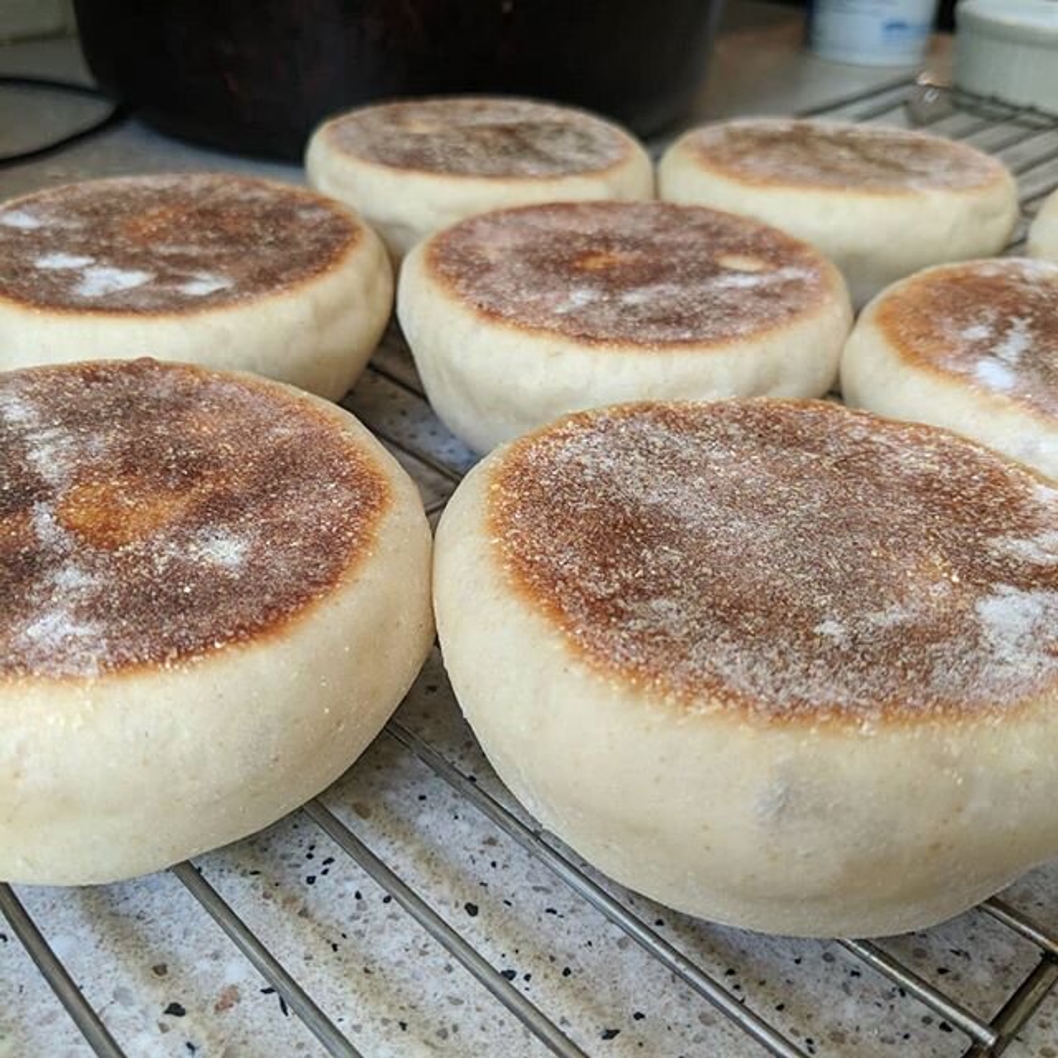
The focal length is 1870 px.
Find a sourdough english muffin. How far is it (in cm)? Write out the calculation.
Location: (614, 311)
Edges: (402, 321), (848, 305)
Apparent span = sqrt((848 - 402)**2 + (321 - 305)**2) = 446 px
Physical span ~ 8.9 cm
Distance = focal length * physical span / apparent span = 1870 * 8.9 / 446 = 37.3 cm
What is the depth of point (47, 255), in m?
0.38
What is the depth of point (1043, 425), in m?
0.34
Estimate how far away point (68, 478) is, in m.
0.31
